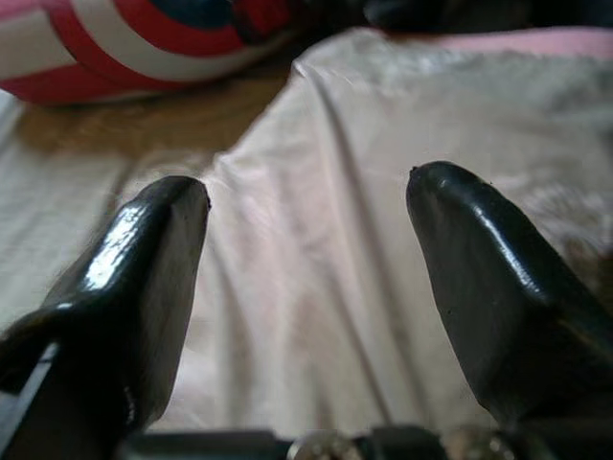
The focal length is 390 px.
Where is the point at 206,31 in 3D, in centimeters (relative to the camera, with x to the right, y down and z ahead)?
(-13.5, -26.9, 52.6)

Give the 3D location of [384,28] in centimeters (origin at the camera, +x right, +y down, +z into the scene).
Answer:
(9.5, -23.5, 45.3)

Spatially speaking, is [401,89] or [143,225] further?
[401,89]

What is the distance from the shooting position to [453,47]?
40.3 cm

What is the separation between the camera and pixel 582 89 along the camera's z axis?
0.31 metres

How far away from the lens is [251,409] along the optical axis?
217 mm

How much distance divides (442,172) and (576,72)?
0.34 metres

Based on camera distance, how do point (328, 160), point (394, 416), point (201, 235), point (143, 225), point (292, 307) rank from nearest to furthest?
point (143, 225) → point (201, 235) → point (394, 416) → point (292, 307) → point (328, 160)

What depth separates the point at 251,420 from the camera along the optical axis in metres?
0.21

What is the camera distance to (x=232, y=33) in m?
0.54

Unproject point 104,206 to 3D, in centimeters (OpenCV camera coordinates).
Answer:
(-27.6, -2.8, 53.0)

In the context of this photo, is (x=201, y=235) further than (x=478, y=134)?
No

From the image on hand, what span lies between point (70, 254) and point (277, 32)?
0.42m

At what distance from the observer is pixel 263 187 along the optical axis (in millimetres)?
347

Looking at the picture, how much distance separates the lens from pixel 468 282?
0.235 feet

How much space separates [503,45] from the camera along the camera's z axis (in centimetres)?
37.8

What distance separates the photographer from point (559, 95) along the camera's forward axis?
0.31m

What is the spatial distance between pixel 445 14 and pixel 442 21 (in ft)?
0.03

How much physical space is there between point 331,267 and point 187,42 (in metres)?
0.43

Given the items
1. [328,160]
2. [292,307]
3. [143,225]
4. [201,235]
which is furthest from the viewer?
[328,160]

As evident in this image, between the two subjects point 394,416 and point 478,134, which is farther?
point 478,134

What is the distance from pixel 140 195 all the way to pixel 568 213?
0.27 m

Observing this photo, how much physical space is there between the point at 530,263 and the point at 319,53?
45.5 centimetres
